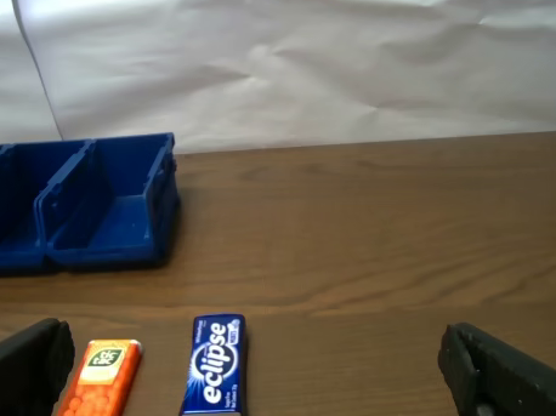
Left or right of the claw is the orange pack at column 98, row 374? Left
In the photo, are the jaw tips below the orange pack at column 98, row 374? No
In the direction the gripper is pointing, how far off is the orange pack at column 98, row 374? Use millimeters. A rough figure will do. About 102 mm
